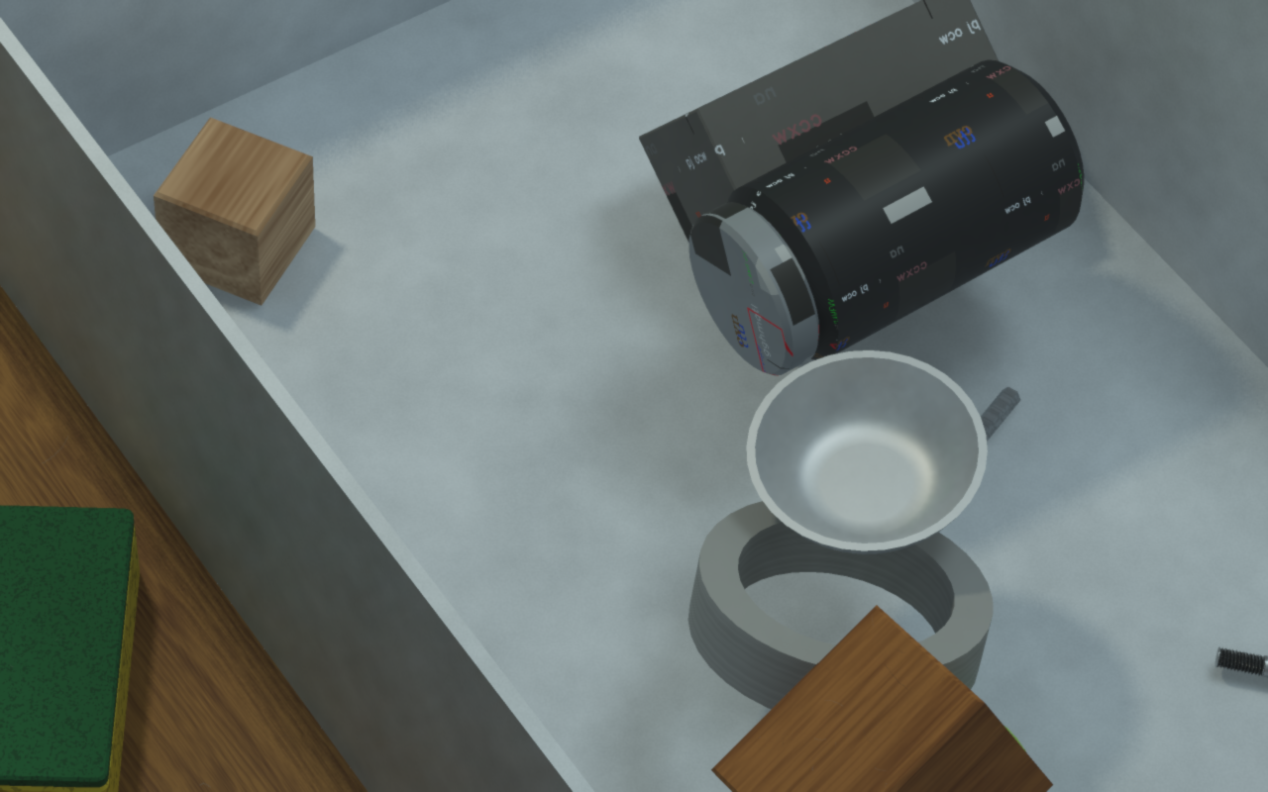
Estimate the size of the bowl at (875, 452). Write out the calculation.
Real span ~ 8.3 cm
Opposite edges: (747, 452), (987, 452)
Span in the image = 987 - 747 = 240 px
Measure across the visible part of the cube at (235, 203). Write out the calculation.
Real span ~ 6.0 cm
Opposite edges: (176, 163), (300, 247)
Span in the image = sqrt((300 - 176)**2 + (247 - 163)**2) = 150 px
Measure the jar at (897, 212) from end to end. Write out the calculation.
Real span ~ 14.9 cm
Opposite edges: (708, 311), (1068, 124)
Span in the image = sqrt((1068 - 708)**2 + (311 - 124)**2) = 406 px
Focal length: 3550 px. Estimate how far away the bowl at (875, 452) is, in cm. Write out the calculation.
Depth = focal length * real span / span in the image = 3550 * 8.3 / 240 = 122.8 cm
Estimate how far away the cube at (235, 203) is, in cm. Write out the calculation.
Depth = focal length * real span / span in the image = 3550 * 6.0 / 150 = 142.0 cm
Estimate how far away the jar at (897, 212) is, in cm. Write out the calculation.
Depth = focal length * real span / span in the image = 3550 * 14.9 / 406 = 130.3 cm
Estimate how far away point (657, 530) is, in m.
1.324
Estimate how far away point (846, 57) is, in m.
1.354
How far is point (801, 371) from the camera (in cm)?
125.9
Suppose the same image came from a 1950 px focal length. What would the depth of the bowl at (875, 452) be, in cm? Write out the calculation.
Depth = focal length * real span / span in the image = 1950 * 8.3 / 240 = 67.4 cm
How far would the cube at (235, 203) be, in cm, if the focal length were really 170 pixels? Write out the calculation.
Depth = focal length * real span / span in the image = 170 * 6.0 / 150 = 6.8 cm
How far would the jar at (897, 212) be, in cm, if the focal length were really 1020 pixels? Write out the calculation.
Depth = focal length * real span / span in the image = 1020 * 14.9 / 406 = 37.4 cm
